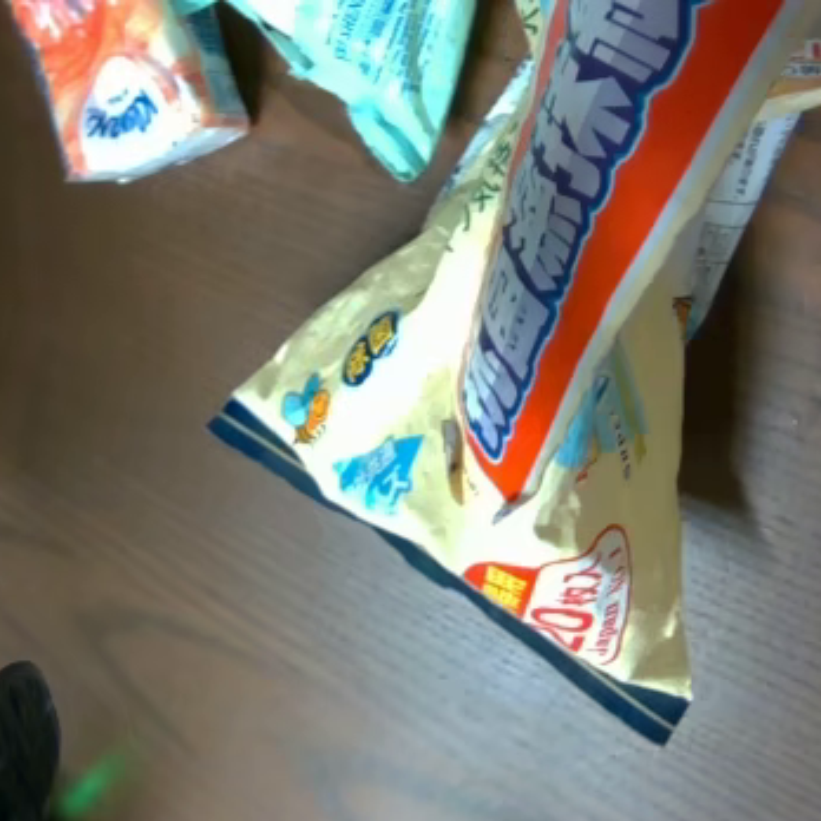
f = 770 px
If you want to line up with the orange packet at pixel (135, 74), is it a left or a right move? From what I can see, left.
